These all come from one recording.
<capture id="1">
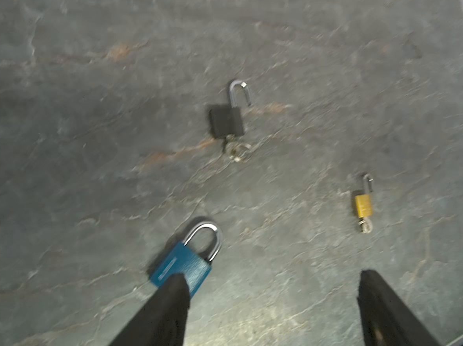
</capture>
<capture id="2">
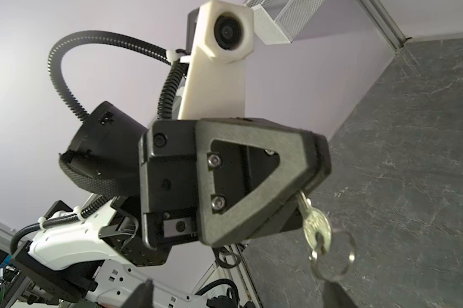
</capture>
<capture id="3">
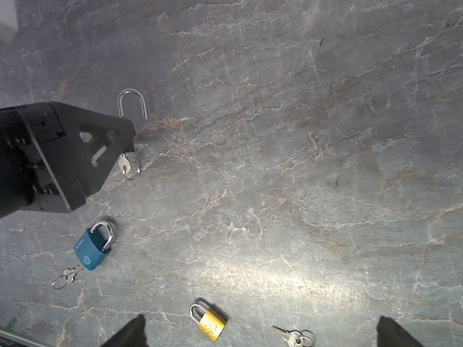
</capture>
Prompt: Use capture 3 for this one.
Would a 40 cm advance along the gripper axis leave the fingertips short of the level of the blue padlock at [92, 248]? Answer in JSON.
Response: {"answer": false}

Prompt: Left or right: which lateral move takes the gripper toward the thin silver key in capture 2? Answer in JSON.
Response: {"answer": "right"}

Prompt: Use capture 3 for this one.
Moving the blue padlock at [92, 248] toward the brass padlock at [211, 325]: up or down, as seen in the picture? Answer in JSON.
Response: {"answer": "down"}

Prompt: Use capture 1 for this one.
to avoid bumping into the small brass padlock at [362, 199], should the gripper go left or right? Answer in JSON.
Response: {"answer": "left"}

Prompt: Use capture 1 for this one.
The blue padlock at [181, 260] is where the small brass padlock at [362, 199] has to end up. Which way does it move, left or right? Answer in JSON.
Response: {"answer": "left"}

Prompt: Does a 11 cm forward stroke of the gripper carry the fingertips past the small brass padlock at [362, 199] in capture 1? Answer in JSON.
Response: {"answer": false}

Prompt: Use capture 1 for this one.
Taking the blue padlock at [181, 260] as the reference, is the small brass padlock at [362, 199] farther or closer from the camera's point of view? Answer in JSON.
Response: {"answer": "farther"}

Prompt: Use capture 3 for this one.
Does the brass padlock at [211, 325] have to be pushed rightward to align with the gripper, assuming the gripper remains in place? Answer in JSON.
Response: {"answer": true}

